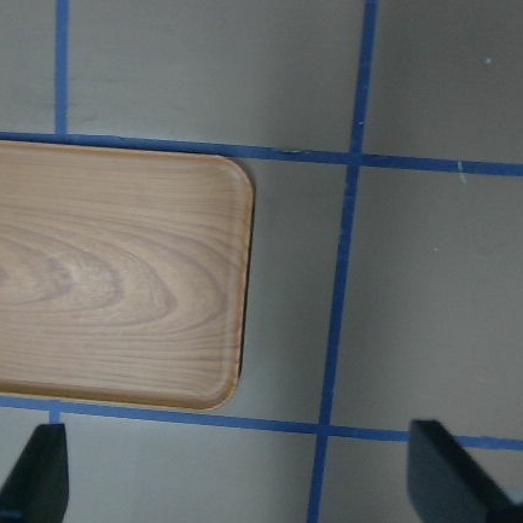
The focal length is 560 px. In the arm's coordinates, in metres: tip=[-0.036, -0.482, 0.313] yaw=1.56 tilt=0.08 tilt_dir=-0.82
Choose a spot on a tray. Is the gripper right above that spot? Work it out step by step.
Tray: at (57, 269)
Going straight down, the gripper lands at: (226, 244)
Error right in the image ≈ -0.145 m
Error up in the image ≈ -0.023 m
Image right, in the arm's axes = (cos(yaw), sin(yaw)) = (cos(1.56), sin(1.56)) = (0.011, 1.000)
Image up, in the arm's axes = (-sin(yaw), cos(yaw)) = (-1.000, 0.011)
Move = error right * image right + error up * image up = -0.145 * (0.011, 1.000) + (-0.023) * (-1.000, 0.011) = (0.021, -0.145) m
Target = tip + move = (-0.036, -0.482) + (0.021, -0.145) = (-0.015, -0.627) m
Distance to move = sqrt(0.021^2 + (-0.145)^2) = 0.147 m
Lined up (within 0.02 m)? 0.147 >= 0.02, so no
